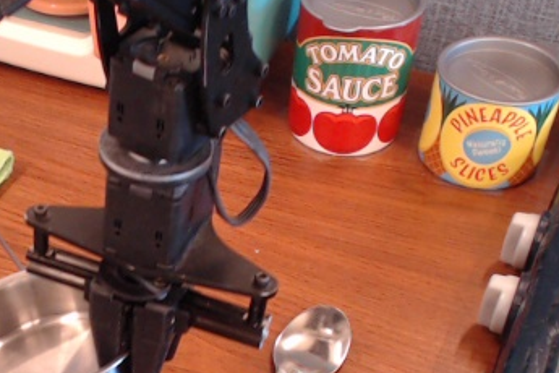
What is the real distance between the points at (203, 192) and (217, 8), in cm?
9.0
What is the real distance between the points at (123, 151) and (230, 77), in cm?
4.5
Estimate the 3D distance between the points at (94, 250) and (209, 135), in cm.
6.9
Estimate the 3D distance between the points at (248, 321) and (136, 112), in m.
0.093
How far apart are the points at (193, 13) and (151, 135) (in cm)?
5.1
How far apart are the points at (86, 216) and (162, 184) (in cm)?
6.1
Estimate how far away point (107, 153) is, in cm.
33.8
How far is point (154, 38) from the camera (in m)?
0.331
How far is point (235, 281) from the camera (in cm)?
36.2
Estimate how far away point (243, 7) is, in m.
0.307
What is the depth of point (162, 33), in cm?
33.5
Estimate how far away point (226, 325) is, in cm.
37.6
